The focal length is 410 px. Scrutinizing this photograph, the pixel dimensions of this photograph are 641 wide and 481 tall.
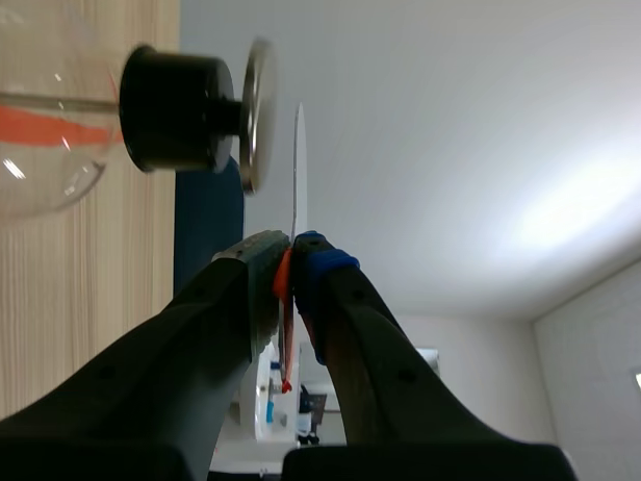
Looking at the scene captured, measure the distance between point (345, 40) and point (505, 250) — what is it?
4.390ft

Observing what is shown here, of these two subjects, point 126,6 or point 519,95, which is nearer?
point 126,6

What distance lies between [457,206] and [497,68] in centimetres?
65.5

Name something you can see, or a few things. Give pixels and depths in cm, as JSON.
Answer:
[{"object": "metal cap", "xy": [251, 115], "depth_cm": 10.6}]

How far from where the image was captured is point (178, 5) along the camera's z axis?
47.6 centimetres

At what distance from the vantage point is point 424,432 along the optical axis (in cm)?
5.6

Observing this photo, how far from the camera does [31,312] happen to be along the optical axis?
25.7 centimetres

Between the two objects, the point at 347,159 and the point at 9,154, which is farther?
the point at 347,159

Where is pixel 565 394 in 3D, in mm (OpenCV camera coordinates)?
(1449, 909, 2356)

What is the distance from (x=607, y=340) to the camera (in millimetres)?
2067

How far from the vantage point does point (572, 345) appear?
232.0 cm

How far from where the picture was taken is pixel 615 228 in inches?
66.54

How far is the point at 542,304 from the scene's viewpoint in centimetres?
245.4

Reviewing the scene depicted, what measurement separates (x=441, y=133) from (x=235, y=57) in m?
0.660

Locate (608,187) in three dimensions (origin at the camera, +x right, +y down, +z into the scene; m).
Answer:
(1.062, -0.194, 1.460)

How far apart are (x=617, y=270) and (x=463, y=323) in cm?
98.4

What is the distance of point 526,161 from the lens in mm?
1368

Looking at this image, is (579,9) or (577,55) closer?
(579,9)
